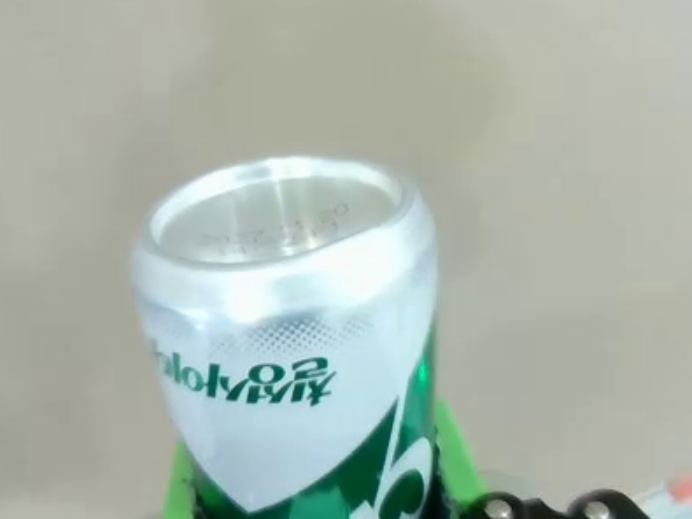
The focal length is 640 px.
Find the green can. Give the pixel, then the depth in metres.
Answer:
(291, 369), 0.095 metres

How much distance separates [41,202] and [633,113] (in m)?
0.233

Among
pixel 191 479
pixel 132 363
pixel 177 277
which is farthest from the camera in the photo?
pixel 132 363

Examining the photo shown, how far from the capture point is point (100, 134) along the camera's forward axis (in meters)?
0.204

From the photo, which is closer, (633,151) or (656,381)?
(633,151)

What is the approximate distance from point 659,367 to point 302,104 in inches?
9.01

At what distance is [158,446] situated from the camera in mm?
262

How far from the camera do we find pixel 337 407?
0.098m

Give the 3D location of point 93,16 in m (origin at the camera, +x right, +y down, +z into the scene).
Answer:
(-0.081, -0.081, 0.186)

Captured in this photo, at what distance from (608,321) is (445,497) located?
0.654 feet

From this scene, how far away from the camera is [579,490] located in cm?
33.0

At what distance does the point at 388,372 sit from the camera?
100 millimetres

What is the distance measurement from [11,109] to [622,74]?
230 millimetres

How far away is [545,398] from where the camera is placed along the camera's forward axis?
29.4 cm

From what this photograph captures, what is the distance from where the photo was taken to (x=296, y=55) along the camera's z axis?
206mm

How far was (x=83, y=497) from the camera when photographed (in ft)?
0.875

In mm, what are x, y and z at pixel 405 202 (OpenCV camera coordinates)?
(10, -9, 103)

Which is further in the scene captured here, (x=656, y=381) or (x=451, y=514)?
(x=656, y=381)
